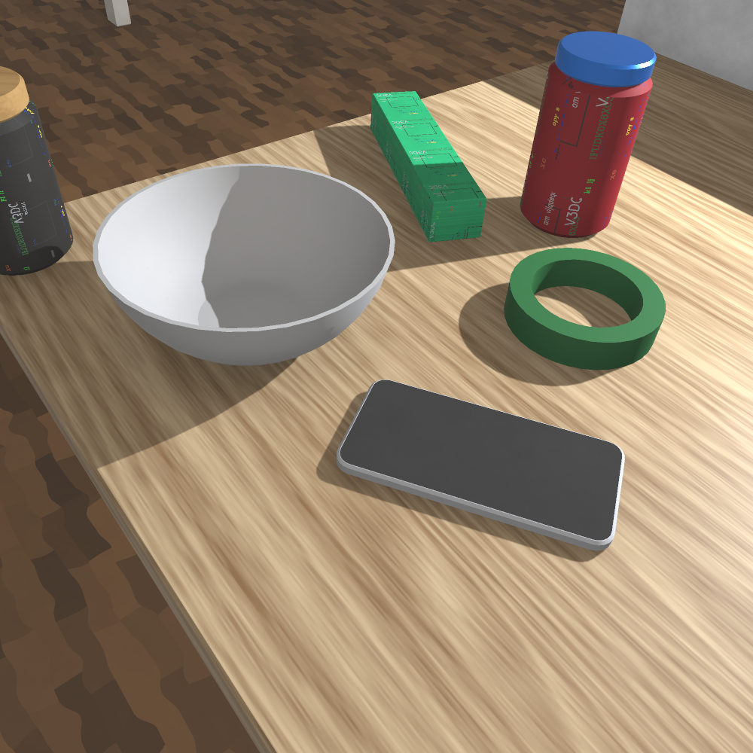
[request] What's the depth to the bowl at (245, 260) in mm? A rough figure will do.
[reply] approximately 527 mm
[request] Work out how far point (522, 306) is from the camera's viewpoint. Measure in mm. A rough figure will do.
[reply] approximately 483 mm
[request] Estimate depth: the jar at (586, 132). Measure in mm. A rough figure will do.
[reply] approximately 522 mm
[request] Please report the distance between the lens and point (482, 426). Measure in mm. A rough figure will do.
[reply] approximately 425 mm
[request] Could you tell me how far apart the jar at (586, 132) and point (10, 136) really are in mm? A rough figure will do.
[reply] approximately 387 mm
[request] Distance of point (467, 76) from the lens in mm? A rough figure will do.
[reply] approximately 2554 mm
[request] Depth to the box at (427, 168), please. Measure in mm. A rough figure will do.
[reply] approximately 587 mm
